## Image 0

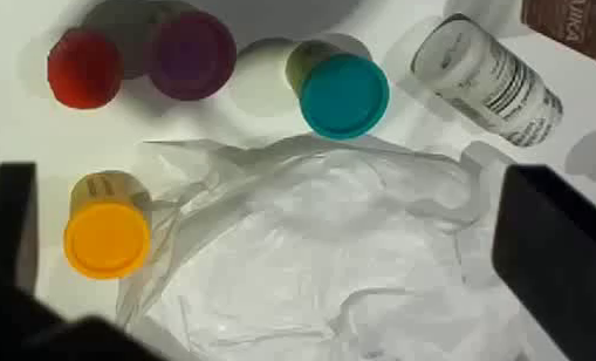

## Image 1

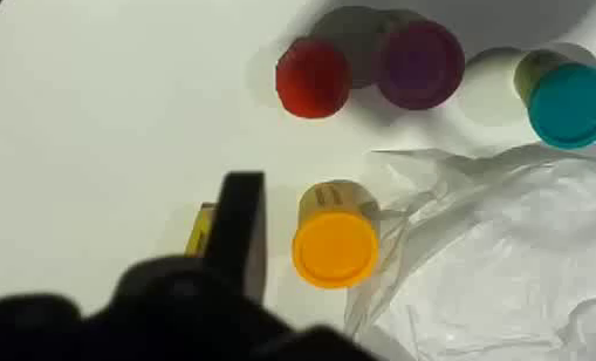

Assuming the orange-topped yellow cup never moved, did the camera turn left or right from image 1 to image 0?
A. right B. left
A
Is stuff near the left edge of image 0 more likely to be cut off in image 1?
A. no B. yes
A
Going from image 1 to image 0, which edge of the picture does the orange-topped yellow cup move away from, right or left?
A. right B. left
A
